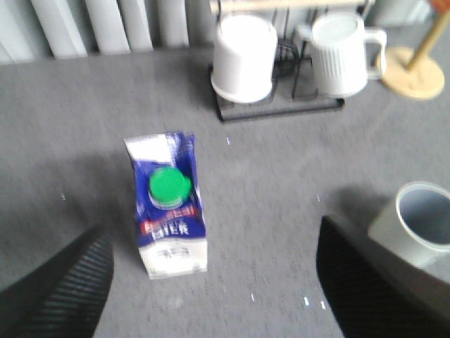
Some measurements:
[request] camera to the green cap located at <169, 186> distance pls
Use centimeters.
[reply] 30.6 centimeters.
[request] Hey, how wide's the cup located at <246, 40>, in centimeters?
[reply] 8.8 centimeters.
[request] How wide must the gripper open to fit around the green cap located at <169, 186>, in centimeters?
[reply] 3.6 centimeters.
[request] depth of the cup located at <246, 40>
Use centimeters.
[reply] 47.5 centimeters.
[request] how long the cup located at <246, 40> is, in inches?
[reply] 4.9 inches.
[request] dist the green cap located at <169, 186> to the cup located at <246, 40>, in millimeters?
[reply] 262 millimeters.
